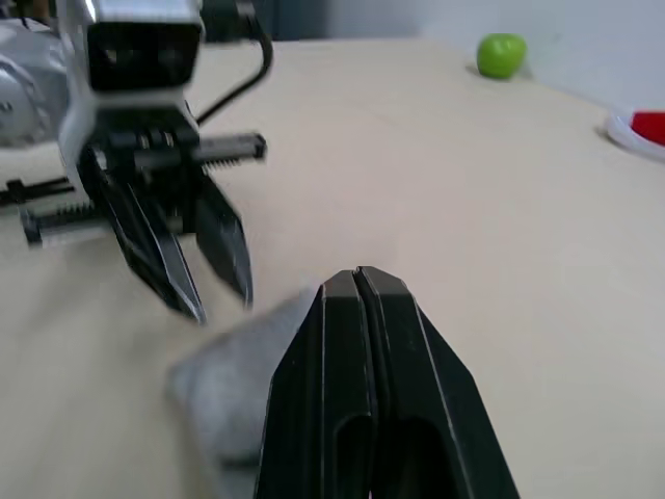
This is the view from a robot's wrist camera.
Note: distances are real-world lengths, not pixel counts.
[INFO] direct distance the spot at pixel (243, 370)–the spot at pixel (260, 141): 4.6 inches
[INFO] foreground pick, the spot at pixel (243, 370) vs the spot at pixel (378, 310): the spot at pixel (378, 310)
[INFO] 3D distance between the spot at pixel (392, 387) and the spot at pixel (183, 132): 6.4 inches
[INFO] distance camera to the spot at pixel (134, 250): 6.2 inches
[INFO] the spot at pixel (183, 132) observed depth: 7.2 inches
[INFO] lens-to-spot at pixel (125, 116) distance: 7.0 inches
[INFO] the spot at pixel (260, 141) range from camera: 8.5 inches
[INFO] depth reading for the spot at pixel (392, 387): 2.4 inches
